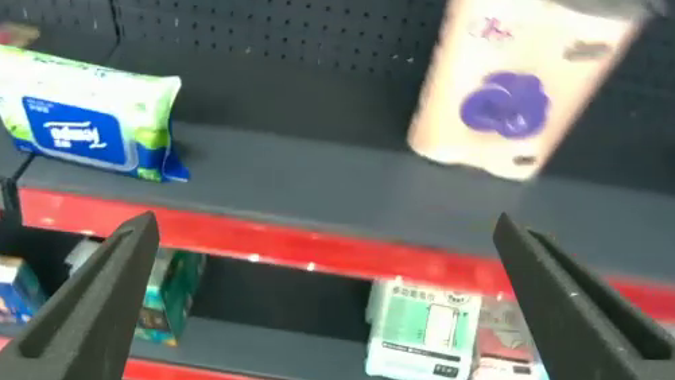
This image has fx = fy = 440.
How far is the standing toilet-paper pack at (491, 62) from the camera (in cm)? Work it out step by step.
Physical size ≈ 16.3 cm
Endpoints: (435, 46), (594, 92)
Size in pixels = √((594 - 435)² + (92 - 46)²) = 166 px
Depth = focal length × physical size / size in pixels = 440 × 16.3 / 166 = 43.2 cm
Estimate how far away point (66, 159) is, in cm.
45.6
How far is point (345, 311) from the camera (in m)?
0.855
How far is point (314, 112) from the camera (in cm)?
56.0
